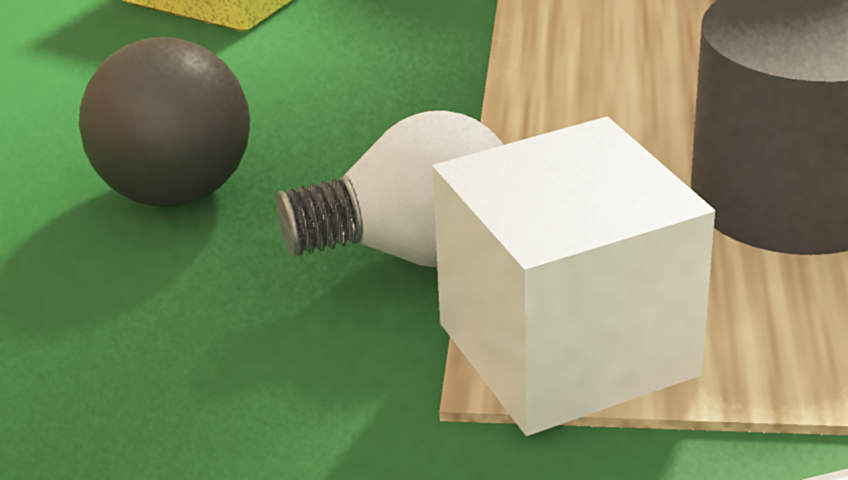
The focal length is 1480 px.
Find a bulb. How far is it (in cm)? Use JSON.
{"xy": [384, 191], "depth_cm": 34.9}
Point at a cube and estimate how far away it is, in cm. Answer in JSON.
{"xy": [572, 271], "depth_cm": 29.9}
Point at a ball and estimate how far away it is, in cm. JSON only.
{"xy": [164, 122], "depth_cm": 37.4}
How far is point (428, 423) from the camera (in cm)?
32.7
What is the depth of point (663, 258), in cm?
30.8
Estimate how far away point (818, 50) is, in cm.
35.2
